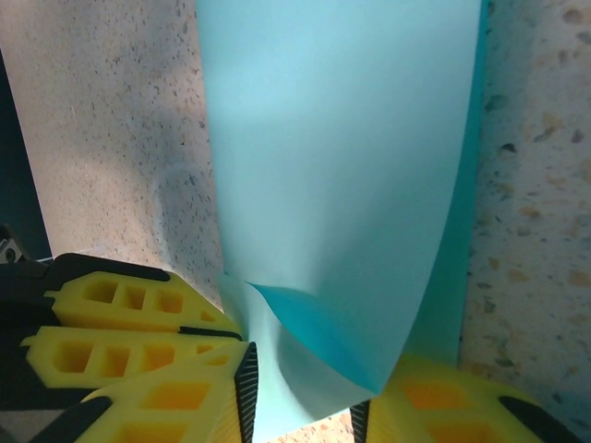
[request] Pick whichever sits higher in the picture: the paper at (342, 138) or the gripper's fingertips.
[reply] the paper at (342, 138)
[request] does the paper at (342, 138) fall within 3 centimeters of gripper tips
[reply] nope
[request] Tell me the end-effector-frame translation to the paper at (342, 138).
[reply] right 0.9 centimeters, up 5.2 centimeters, forward 1.9 centimeters
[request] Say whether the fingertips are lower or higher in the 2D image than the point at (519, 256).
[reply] lower
